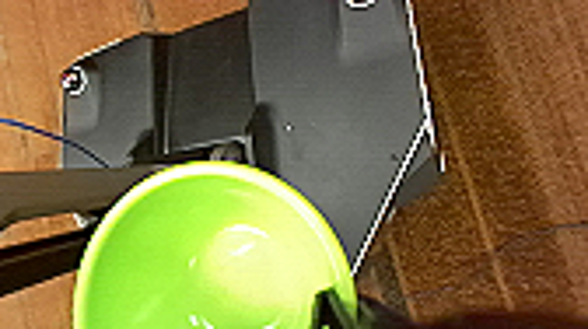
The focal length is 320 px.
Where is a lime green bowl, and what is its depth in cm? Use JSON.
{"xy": [215, 253], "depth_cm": 17.9}
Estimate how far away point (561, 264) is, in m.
0.595
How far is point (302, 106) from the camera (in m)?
0.447
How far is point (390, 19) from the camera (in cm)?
41.7
